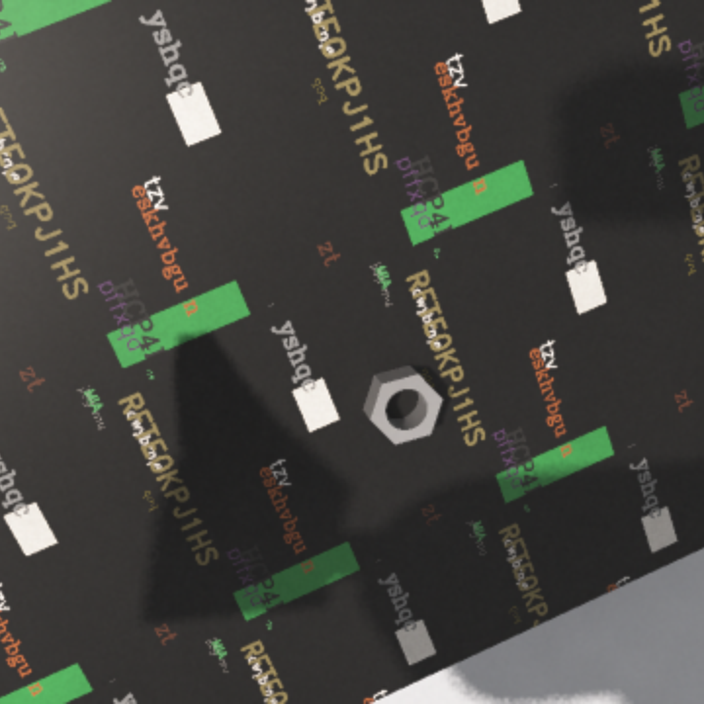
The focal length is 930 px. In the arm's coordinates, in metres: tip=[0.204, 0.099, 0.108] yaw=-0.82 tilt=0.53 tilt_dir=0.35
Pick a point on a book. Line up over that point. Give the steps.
Book: at (227, 315)
Spot straight below the gripper: (286, 308)
Error right in the picture ≈ -0.011 m
Error up in the picture ≈ -0.001 m
Picture right, in the arm's axes = (cos(yaw), sin(yaw)) = (cos(-0.82), sin(-0.82)) = (0.682, -0.731)
Picture up, in the arm's axes = (-sin(yaw), cos(yaw)) = (0.731, 0.682)
Move = error right × picture right + error up × picture up = -0.011 × (0.682, -0.731) + (-0.001) × (0.731, 0.682) = (-0.008, 0.007) m
New position = tip + move = (0.204, 0.099) + (-0.008, 0.007) = (0.196, 0.106) m
Distance to move = √((-0.008)² + 0.007²) = 0.011 m
Already lined up (within 0.02 m)? 0.011 < 0.02, so yes
